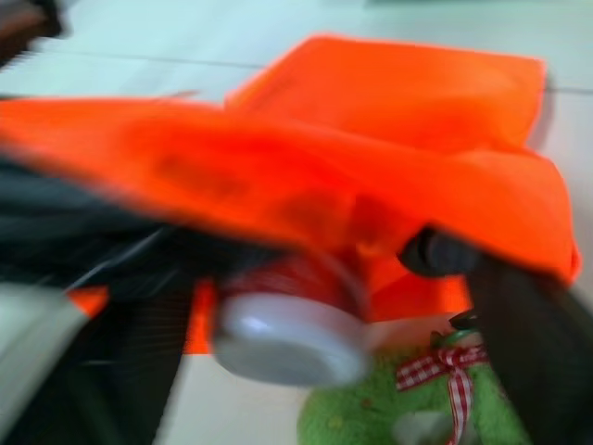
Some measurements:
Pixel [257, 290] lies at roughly 7.5 cm from the camera.
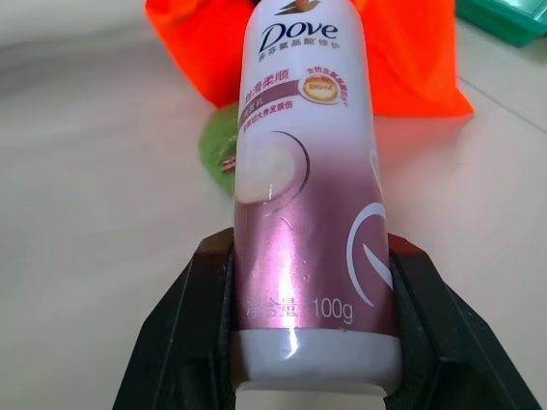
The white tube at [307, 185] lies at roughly 7.8 cm from the camera.
